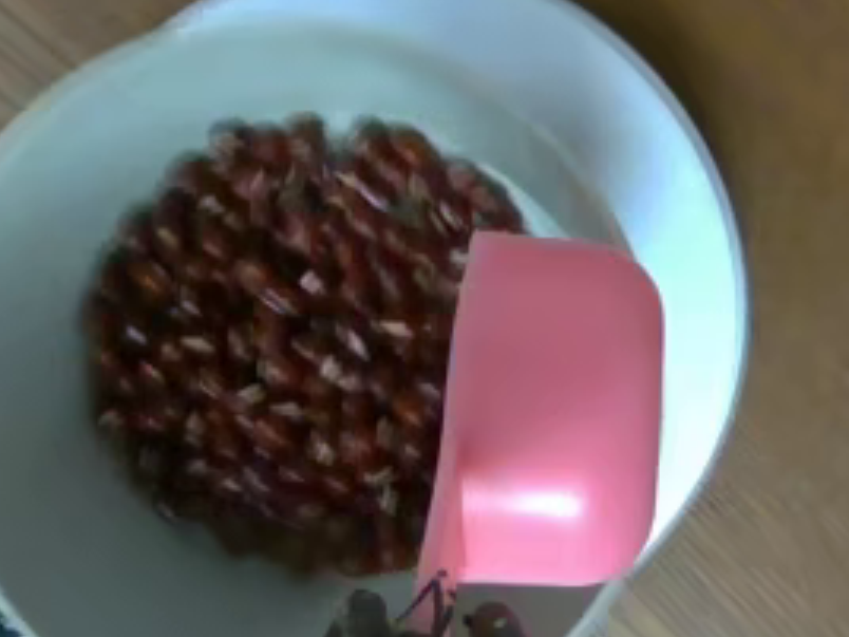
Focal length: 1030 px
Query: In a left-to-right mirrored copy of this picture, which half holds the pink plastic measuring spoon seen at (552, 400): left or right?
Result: Left.
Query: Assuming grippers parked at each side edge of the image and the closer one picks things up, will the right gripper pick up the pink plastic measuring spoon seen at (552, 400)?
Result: Yes.
